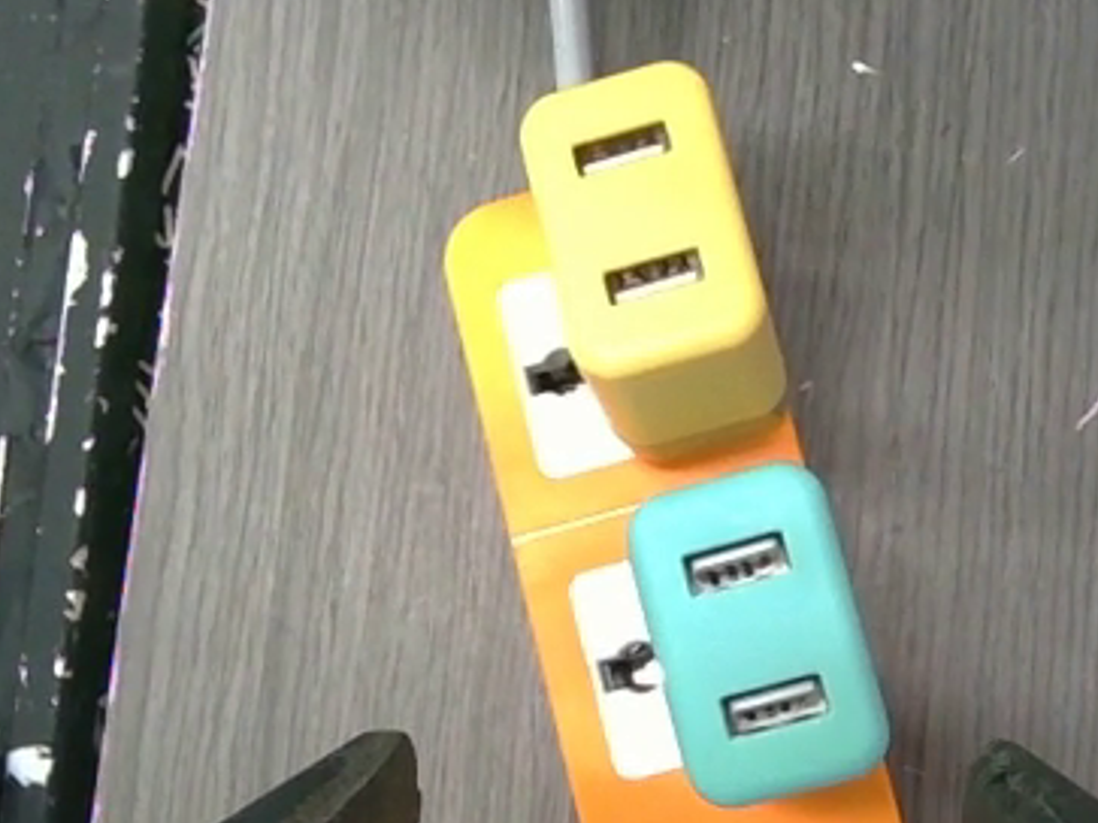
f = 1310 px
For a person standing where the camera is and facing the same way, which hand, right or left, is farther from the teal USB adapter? Left.
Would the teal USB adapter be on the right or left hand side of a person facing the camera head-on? Left.
